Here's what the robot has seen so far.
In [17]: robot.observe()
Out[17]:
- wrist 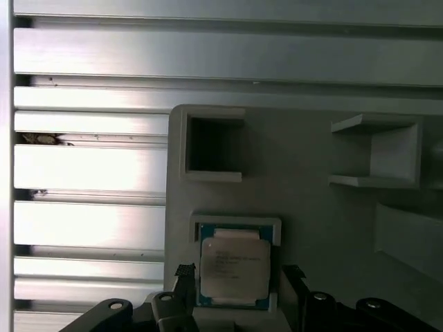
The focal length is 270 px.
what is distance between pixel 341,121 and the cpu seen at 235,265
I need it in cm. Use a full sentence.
Pixel 341,121 and the cpu seen at 235,265 sit about 10.9 cm from each other.
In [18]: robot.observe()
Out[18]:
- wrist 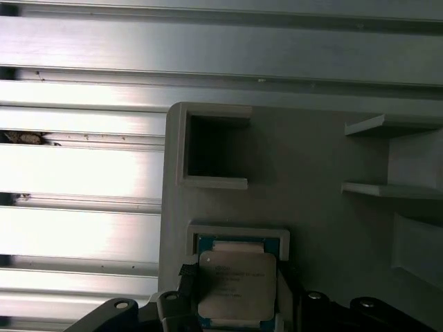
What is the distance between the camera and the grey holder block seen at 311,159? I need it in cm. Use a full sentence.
The grey holder block seen at 311,159 is at a depth of 16.3 cm.
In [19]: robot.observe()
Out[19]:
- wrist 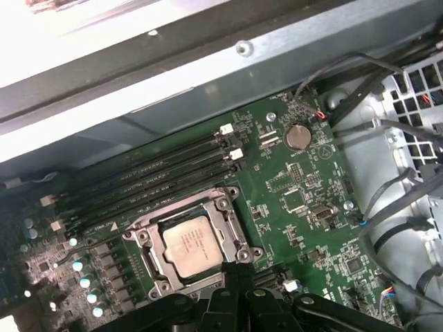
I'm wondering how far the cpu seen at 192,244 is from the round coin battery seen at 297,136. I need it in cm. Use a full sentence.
In the real scene, the round coin battery seen at 297,136 and the cpu seen at 192,244 are separated by 12.4 cm, point to point.
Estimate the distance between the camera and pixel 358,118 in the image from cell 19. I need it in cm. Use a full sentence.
The range from the camera to pixel 358,118 in the image from cell 19 is 25.2 cm.
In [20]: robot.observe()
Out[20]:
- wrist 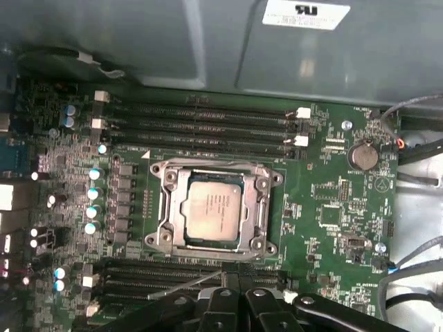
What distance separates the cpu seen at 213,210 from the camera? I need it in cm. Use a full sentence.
The estimated depth of the cpu seen at 213,210 from the camera is 20.9 cm.
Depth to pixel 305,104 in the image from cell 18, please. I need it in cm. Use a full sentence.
The camera depth at pixel 305,104 in the image from cell 18 is 16.9 cm.
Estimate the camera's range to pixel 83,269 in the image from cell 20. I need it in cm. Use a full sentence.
As far as I can tell, pixel 83,269 in the image from cell 20 is 21.5 cm from the camera.
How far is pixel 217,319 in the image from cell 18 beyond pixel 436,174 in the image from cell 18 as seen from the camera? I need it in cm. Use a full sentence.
Compared with pixel 436,174 in the image from cell 18, pixel 217,319 in the image from cell 18 is farther from the lens by 2.1 cm.
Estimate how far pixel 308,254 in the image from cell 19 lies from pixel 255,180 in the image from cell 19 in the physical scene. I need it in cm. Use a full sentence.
In the real scene, pixel 255,180 in the image from cell 19 and pixel 308,254 in the image from cell 19 are separated by 8.0 cm, point to point.
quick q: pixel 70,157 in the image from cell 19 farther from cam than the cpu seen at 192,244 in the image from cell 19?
no
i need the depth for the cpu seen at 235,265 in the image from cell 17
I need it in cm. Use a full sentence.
The camera's distance to the cpu seen at 235,265 in the image from cell 17 comes out to 16.9 cm.
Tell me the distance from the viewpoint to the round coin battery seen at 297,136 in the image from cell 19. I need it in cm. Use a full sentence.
From the lens, the round coin battery seen at 297,136 in the image from cell 19 is about 22.7 cm away.
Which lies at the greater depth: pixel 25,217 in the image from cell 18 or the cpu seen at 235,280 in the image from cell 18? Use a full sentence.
Comparing the cpu seen at 235,280 in the image from cell 18 and pixel 25,217 in the image from cell 18, the more distant object is pixel 25,217 in the image from cell 18.
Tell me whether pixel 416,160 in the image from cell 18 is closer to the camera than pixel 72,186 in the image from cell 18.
yes
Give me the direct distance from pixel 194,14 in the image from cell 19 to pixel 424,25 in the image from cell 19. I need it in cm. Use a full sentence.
Between pixel 194,14 in the image from cell 19 and pixel 424,25 in the image from cell 19, the distance is 21.1 cm.
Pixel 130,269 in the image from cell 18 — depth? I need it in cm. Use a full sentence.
The z-distance from the camera to pixel 130,269 in the image from cell 18 is 17.3 cm.
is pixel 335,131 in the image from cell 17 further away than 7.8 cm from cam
yes
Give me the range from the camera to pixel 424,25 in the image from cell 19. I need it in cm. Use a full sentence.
The camera is separated from pixel 424,25 in the image from cell 19 by 20.1 cm.
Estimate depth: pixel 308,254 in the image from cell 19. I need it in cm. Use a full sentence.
The camera's distance to pixel 308,254 in the image from cell 19 comes out to 23.8 cm.
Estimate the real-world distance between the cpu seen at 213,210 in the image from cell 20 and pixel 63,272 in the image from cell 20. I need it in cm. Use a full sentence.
In the real scene, the cpu seen at 213,210 in the image from cell 20 and pixel 63,272 in the image from cell 20 are separated by 12.4 cm, point to point.
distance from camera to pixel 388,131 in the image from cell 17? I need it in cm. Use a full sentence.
The camera depth at pixel 388,131 in the image from cell 17 is 16.1 cm.
